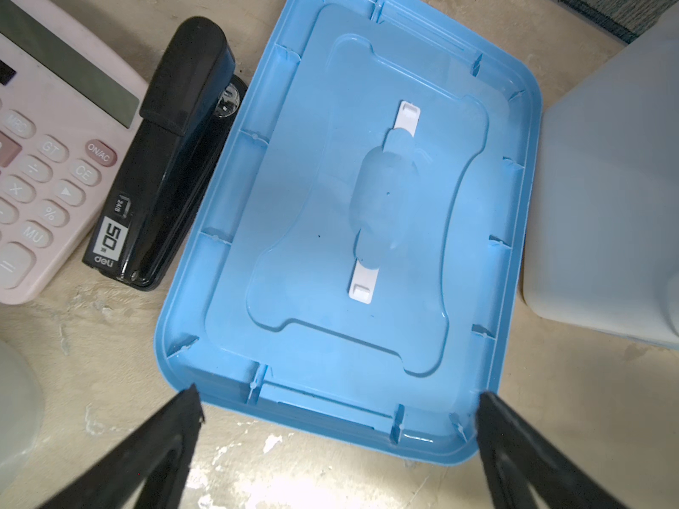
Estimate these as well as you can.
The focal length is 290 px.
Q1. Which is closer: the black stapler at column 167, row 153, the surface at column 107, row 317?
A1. Looks like the black stapler at column 167, row 153.

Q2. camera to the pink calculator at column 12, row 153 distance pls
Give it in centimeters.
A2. That's 15.9 cm.

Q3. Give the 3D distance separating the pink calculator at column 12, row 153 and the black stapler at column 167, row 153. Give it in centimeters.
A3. Estimated: 9.3 cm.

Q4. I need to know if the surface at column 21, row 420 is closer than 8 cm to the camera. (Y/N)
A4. N

